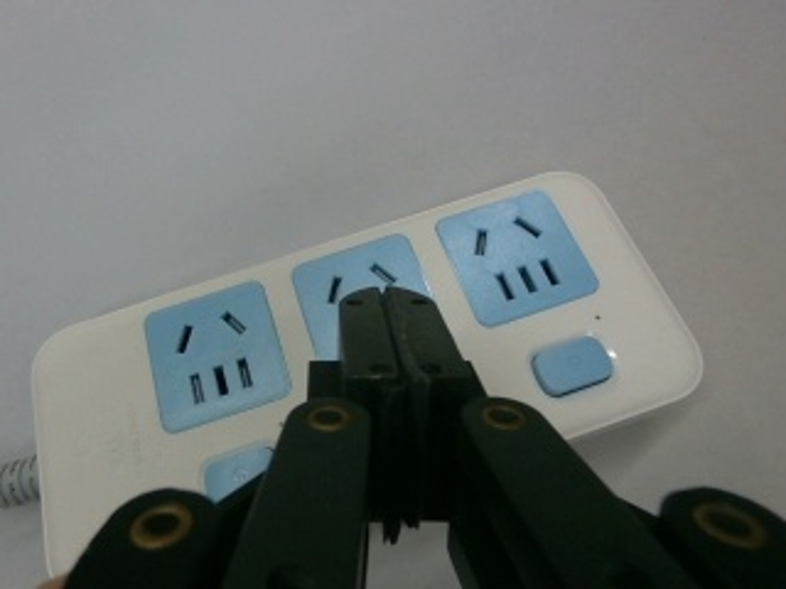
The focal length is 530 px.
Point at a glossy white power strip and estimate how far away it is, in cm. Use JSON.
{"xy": [111, 457], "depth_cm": 13.2}
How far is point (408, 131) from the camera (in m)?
0.200
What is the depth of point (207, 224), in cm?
19.0
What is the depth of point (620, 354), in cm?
13.1
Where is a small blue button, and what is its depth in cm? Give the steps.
Location: (571, 364)
Endpoints: (539, 378), (606, 353)
Size in the image = √((606 - 539)² + (378 - 353)²) = 72 px
Real size ≈ 1.8 cm
Depth = focal length · real size / size in the image = 530 · 1.8 / 72 = 13.2 cm
